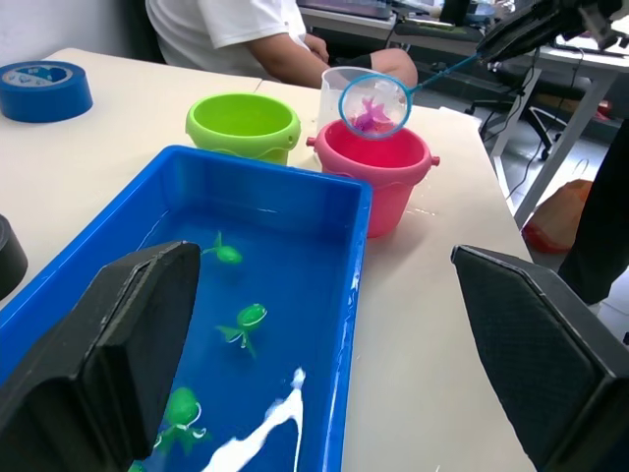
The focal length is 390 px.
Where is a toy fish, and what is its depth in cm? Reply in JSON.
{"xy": [250, 319], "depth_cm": 28.7}
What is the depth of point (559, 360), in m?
0.064
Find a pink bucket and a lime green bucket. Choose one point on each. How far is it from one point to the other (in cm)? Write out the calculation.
Pink bucket: at (391, 154), depth ≈ 42.0 cm
Lime green bucket: at (246, 125), depth ≈ 46.0 cm
Difference in the image plane ≈ 17.1 cm
Depth difference = 46.0 - 42.0 = 4.0 cm
Total distance = √(difference in the image plane² + depth difference²) = √(17.1² + 4.0²) = 17.6 cm
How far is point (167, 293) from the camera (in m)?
0.077
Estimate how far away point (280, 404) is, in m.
0.253
